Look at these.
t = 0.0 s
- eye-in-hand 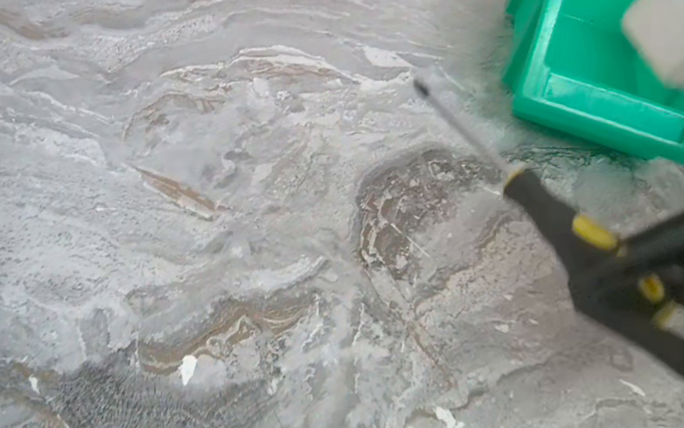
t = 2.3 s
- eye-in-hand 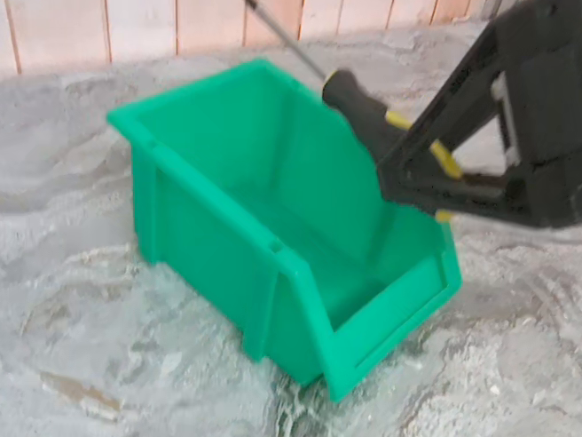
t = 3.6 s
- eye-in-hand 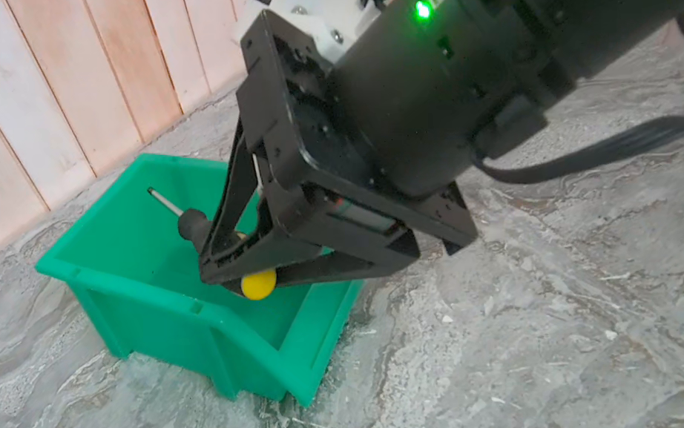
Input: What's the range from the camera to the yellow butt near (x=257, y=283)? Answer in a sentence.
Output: The photo places the yellow butt near (x=257, y=283) at a depth of 0.227 m.
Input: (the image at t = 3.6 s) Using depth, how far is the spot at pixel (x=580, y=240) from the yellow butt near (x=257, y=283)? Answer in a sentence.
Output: Measured in 3D, the distance from the spot at pixel (x=580, y=240) to the yellow butt near (x=257, y=283) is 0.243 m.
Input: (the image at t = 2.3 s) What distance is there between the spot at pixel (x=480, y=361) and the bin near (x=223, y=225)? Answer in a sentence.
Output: Measured in 3D, the distance from the spot at pixel (x=480, y=361) to the bin near (x=223, y=225) is 0.175 m.
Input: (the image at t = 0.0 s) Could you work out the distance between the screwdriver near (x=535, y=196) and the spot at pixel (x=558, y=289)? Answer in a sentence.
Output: The real-world distance between the screwdriver near (x=535, y=196) and the spot at pixel (x=558, y=289) is approximately 0.083 m.
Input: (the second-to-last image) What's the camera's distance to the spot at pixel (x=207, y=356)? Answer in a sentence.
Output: Measured from the camera, the spot at pixel (x=207, y=356) is 0.322 m away.
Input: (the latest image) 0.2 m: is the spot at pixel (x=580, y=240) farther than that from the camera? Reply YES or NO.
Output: YES.
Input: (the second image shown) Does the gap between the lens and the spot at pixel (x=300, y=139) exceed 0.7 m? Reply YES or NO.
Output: NO.
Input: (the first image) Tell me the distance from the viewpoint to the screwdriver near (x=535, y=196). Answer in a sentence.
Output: From the lens, the screwdriver near (x=535, y=196) is about 0.267 m away.
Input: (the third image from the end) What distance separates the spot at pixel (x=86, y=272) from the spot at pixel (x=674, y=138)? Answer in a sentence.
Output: The spot at pixel (x=86, y=272) and the spot at pixel (x=674, y=138) sit about 0.351 m from each other.
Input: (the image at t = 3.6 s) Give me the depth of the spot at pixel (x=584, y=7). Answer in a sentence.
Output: The spot at pixel (x=584, y=7) appears at a camera distance of 0.146 m.
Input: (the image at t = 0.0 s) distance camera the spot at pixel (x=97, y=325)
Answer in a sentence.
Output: The spot at pixel (x=97, y=325) sits 0.259 m from the camera.
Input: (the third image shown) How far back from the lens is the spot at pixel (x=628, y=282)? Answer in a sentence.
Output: The spot at pixel (x=628, y=282) lies at roughly 0.340 m from the camera.
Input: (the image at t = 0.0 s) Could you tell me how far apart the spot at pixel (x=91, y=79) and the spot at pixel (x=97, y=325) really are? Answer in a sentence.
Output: A string stretched from the spot at pixel (x=91, y=79) to the spot at pixel (x=97, y=325) would measure 0.157 m.
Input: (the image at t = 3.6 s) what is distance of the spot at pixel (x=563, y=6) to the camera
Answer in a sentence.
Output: From where the picture was taken, the spot at pixel (x=563, y=6) is about 0.146 m away.
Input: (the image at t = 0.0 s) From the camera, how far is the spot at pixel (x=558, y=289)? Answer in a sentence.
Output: The spot at pixel (x=558, y=289) sits 0.328 m from the camera.
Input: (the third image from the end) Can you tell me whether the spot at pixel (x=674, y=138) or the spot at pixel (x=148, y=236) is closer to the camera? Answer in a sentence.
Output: When the spot at pixel (x=674, y=138) and the spot at pixel (x=148, y=236) are compared by distance to the camera, the closer is the spot at pixel (x=148, y=236).
